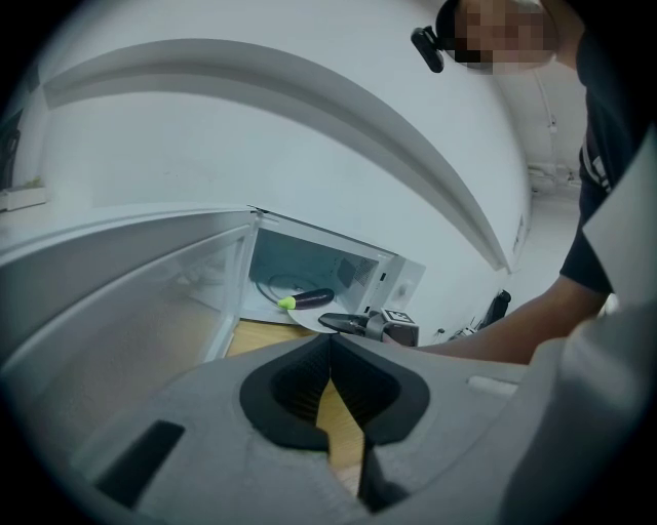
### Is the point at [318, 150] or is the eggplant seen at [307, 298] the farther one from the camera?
The point at [318, 150].

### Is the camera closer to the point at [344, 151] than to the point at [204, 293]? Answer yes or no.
No.

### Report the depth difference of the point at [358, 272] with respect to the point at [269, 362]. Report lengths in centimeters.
37.2 centimetres.

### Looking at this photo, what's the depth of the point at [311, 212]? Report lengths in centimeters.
58.3 centimetres.

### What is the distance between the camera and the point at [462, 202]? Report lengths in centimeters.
79.7 centimetres.

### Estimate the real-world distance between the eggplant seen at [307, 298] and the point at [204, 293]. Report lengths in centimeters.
25.5 centimetres.

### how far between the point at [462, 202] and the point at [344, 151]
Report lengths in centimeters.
85.7 centimetres.

